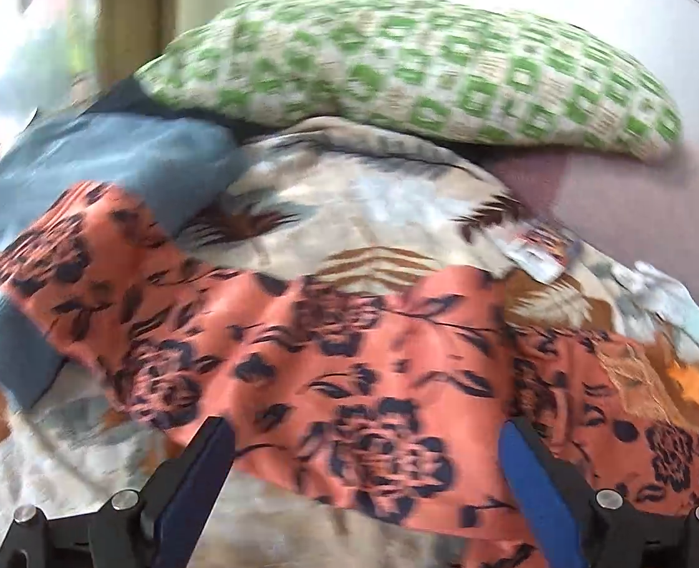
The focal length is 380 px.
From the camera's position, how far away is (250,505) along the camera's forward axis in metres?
0.169

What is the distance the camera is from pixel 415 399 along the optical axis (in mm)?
198

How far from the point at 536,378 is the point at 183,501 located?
249 mm

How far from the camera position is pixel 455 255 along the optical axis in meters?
0.355

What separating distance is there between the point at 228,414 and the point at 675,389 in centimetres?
39.1

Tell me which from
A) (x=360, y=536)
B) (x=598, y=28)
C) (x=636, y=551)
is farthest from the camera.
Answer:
(x=598, y=28)

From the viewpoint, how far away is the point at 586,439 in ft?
0.721

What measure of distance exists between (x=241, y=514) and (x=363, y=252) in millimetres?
233

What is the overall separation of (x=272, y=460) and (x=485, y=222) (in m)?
0.337

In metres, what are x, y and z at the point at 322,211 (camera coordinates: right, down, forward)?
(-0.026, -0.070, 0.363)

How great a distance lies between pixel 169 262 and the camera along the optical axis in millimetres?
274

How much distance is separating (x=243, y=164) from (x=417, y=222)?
0.192 metres

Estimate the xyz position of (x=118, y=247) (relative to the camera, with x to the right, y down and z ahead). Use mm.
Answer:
(-160, -29, 230)

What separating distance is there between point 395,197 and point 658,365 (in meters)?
0.325

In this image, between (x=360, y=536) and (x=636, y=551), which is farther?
(x=360, y=536)

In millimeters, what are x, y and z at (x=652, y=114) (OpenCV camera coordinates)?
(341, -206, 303)

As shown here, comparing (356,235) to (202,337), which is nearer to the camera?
(202,337)

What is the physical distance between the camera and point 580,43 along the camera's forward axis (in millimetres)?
338

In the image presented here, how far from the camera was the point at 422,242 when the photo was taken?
36.1 cm

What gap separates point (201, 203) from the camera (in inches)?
13.03

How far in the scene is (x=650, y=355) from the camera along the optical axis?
0.281 metres

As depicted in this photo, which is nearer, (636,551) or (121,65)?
(636,551)

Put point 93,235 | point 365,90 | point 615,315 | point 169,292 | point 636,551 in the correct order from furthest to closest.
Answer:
1. point 365,90
2. point 615,315
3. point 169,292
4. point 93,235
5. point 636,551
